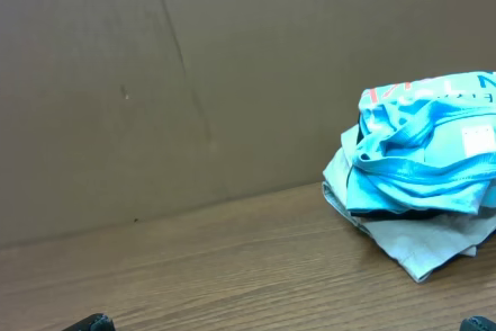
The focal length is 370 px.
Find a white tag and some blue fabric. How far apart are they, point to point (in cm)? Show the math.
White tag: at (477, 135), depth ≈ 32.8 cm
Blue fabric: at (417, 172), depth ≈ 34.3 cm
Difference across the image ≈ 5.9 cm
Depth difference = 34.3 − 32.8 = 1.5 cm
Straight-line distance = √(difference across the image² + depth difference²) = √(5.9² + 1.5²) = 6.1 cm
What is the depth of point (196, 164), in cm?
61.9
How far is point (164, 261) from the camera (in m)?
0.514
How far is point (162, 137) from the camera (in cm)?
59.1
